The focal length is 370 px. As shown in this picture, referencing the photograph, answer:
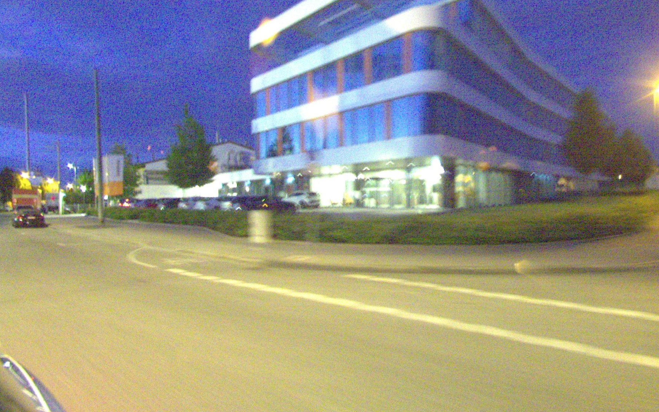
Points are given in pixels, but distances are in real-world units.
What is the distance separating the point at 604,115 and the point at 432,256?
81.9ft

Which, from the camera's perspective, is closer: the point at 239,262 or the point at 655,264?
the point at 655,264

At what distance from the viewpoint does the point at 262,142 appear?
34.3 meters

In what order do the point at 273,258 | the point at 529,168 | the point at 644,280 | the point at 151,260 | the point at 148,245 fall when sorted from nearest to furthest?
1. the point at 644,280
2. the point at 273,258
3. the point at 151,260
4. the point at 148,245
5. the point at 529,168

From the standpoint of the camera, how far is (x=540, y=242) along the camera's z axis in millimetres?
9896

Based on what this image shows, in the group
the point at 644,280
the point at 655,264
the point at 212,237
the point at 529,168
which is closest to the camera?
the point at 644,280

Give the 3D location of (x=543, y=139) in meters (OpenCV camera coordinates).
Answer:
(23.49, -7.08, 40.75)

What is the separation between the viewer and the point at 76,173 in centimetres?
7905

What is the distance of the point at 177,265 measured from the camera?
34.2 feet

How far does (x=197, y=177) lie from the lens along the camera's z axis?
30.1m

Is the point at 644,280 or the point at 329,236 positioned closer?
the point at 644,280

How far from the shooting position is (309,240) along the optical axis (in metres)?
12.1

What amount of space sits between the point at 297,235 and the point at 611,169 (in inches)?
1404

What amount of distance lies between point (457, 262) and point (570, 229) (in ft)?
15.3

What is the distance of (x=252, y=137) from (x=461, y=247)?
25.9 metres

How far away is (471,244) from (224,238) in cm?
1030

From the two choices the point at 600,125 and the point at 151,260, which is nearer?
the point at 151,260

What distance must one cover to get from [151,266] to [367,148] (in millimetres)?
15888

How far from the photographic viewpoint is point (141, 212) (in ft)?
114

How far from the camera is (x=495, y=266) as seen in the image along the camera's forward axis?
25.4 feet

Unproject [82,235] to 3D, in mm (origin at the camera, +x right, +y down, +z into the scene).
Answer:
(-15034, 1776, 22469)

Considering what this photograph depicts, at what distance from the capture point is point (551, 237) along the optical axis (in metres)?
9.93

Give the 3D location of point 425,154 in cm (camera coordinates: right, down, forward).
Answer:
(534, -281, 2073)
